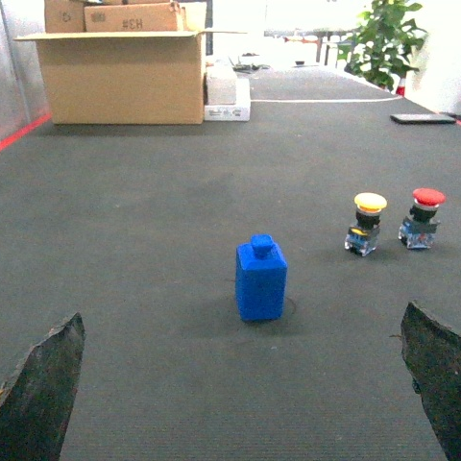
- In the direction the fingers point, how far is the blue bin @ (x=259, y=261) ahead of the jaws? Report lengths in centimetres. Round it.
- 25 centimetres.
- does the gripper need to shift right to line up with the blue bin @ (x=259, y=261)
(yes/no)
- Yes.
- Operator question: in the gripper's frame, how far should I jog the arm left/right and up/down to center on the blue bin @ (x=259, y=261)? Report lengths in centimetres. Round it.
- Right 5 centimetres; down 15 centimetres.
